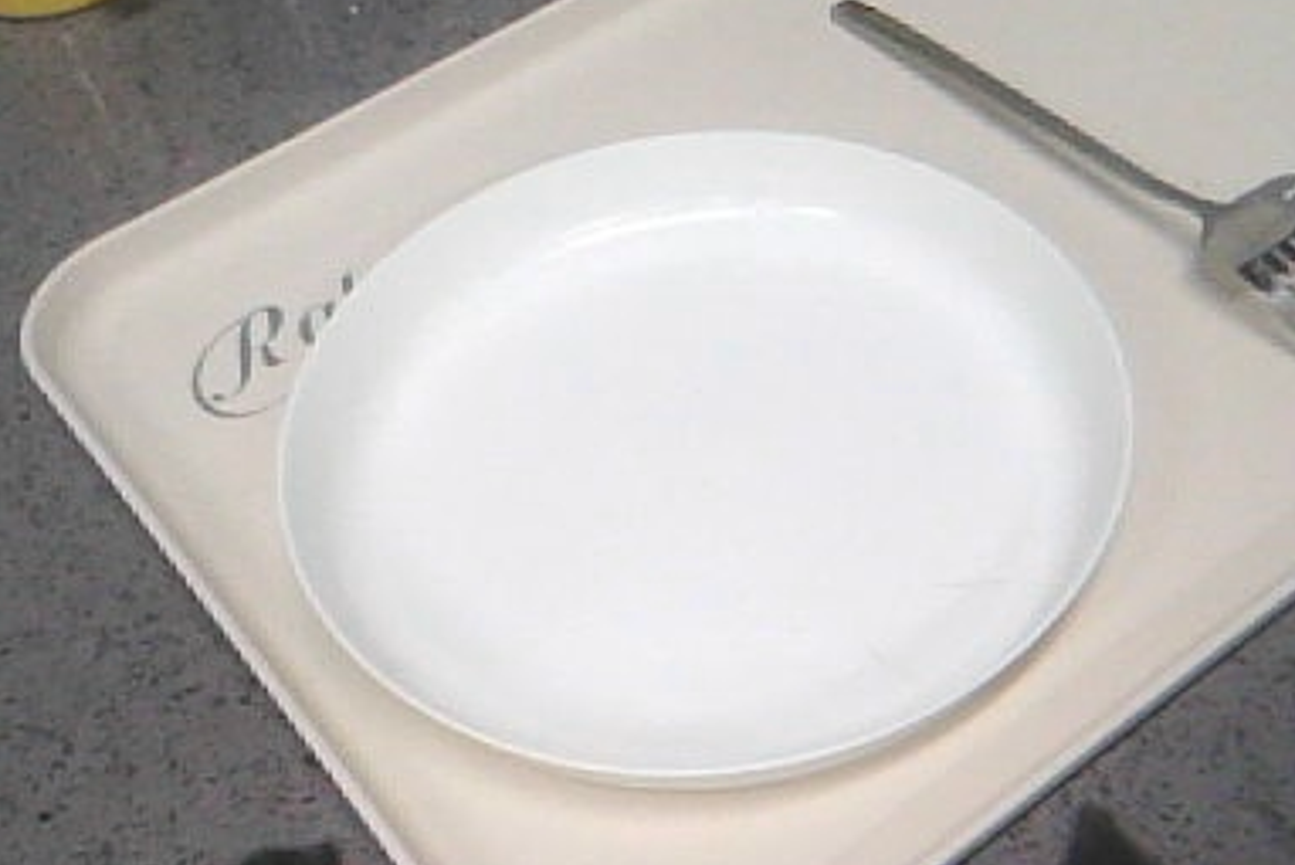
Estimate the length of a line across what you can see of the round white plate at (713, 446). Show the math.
Actual size ≈ 18.3 cm
Opposite edges: (283, 457), (1127, 457)
Size in pixels = 1127 - 283 = 844 px
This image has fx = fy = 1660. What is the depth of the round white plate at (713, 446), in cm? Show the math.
Depth = focal length × actual size / size in pixels = 1660 × 18.3 / 844 = 36.0 cm
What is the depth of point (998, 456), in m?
0.37
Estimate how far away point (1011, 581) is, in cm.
34.7
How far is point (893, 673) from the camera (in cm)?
33.7
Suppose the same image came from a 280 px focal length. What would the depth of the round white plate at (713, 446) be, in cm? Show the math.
Depth = focal length × actual size / size in pixels = 280 × 18.3 / 844 = 6.1 cm
